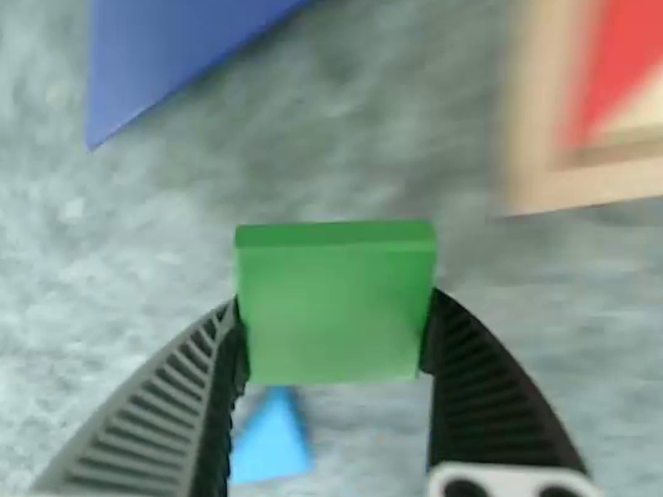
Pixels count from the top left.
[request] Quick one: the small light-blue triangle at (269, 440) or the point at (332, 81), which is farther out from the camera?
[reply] The small light-blue triangle at (269, 440) is further away.
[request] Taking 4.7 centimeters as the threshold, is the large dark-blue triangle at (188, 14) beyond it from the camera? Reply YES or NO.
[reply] YES
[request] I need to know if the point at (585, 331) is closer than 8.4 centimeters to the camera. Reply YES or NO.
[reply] NO
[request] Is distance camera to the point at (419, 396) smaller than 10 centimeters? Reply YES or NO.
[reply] NO
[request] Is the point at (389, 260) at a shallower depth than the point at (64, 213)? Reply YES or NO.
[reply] YES
